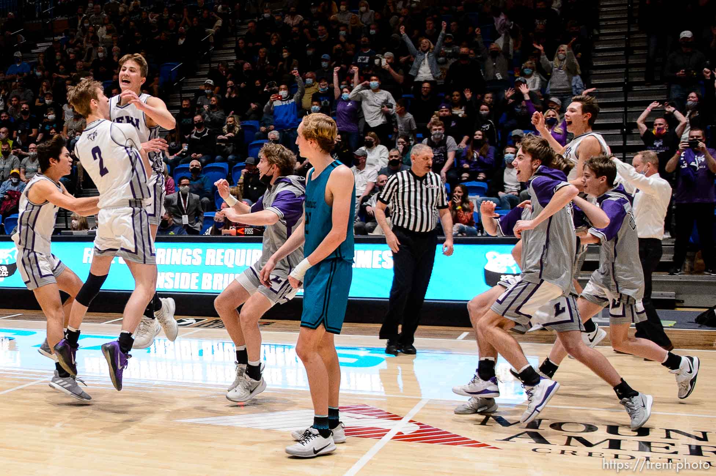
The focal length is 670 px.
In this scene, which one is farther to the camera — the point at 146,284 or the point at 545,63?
the point at 545,63

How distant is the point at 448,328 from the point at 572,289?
12.2 feet

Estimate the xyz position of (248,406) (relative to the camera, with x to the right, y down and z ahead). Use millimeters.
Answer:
(-804, 1236, 4922)

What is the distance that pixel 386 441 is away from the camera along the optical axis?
405 cm

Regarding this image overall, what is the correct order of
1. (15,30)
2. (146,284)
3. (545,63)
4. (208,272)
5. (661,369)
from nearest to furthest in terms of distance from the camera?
1. (146,284)
2. (661,369)
3. (208,272)
4. (545,63)
5. (15,30)

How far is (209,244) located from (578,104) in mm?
5692

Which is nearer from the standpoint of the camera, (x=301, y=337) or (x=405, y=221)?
(x=301, y=337)

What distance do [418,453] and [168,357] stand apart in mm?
3657

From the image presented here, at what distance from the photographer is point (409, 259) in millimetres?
6688

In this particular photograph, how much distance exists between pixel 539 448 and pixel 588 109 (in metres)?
2.60

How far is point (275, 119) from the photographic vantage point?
13.3 meters

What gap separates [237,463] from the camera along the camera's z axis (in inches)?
145

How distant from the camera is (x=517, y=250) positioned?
16.3 ft

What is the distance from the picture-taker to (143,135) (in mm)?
5457

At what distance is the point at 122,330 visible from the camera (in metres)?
4.67

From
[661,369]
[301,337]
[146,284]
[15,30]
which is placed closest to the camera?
[301,337]

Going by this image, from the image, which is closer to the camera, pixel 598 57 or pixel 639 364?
pixel 639 364

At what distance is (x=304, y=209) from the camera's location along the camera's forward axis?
4.19 metres

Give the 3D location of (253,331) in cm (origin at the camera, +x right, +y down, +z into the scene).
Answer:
(-74, 67, 480)

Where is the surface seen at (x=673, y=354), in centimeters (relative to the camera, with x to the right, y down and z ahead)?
(227, 84, 486)

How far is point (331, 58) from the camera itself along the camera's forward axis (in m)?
14.4

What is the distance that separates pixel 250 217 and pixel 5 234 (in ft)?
32.4

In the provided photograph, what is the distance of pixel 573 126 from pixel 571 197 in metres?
1.28
